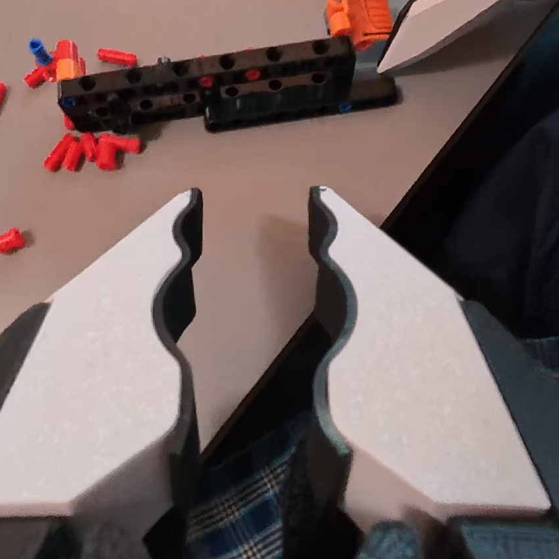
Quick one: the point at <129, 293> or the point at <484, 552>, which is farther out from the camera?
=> the point at <129, 293>
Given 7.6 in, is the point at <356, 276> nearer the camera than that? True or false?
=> true
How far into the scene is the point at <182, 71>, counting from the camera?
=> 7 in
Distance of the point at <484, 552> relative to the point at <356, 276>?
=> 2 in
